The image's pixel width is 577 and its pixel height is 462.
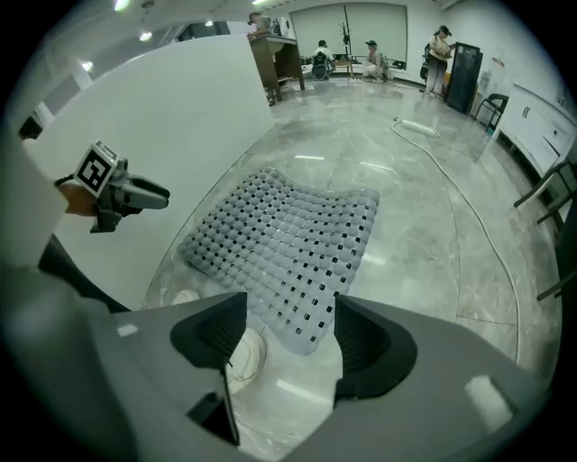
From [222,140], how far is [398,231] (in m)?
0.712

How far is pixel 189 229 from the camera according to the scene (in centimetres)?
43.1

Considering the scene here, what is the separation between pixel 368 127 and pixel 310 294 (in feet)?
2.600

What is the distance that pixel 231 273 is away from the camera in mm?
298

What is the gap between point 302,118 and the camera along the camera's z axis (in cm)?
73.4

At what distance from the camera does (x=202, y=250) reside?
1.042ft

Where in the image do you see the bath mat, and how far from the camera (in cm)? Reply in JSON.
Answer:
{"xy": [284, 240], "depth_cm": 32.2}

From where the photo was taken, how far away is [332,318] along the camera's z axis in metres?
0.198

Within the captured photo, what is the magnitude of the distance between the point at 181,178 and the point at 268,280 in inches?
18.46

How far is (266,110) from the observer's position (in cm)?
64.0

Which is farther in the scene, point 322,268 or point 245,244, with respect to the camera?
point 245,244

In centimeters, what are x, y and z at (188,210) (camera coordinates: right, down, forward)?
(-40.6, -6.5, 45.6)

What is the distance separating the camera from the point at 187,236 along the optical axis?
0.335 m

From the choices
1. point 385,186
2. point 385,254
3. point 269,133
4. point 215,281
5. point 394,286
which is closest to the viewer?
point 394,286

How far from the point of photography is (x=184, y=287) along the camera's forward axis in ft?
1.039

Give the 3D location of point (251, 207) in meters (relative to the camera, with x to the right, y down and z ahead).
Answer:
(-0.111, -0.056, 0.364)

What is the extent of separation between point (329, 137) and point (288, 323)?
69.3 centimetres

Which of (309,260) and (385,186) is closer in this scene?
(309,260)

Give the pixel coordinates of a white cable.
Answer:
(438, 165)
